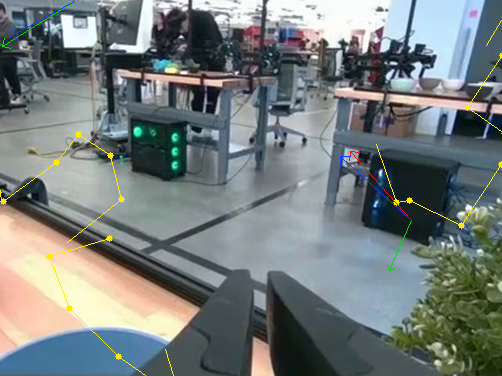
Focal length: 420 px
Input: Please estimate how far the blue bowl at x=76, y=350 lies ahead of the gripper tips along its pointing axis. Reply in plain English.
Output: Estimated 153 millimetres.
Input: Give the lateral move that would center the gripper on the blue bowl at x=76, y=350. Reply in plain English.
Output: Best guess: 105 millimetres left.
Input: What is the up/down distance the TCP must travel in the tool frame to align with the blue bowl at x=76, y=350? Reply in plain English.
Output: Roughly 132 millimetres down.
